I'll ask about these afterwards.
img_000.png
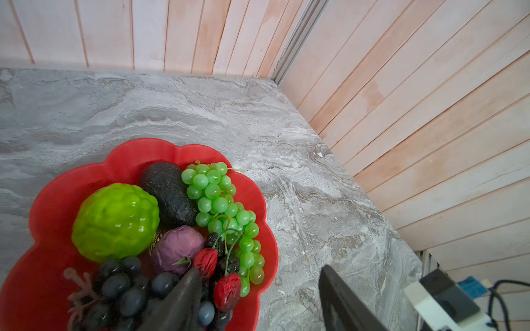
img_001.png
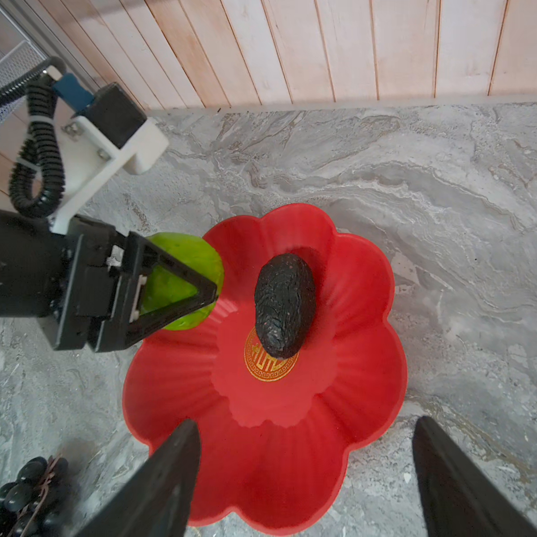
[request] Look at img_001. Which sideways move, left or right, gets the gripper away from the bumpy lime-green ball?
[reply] right
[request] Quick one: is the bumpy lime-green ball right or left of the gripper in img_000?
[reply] left
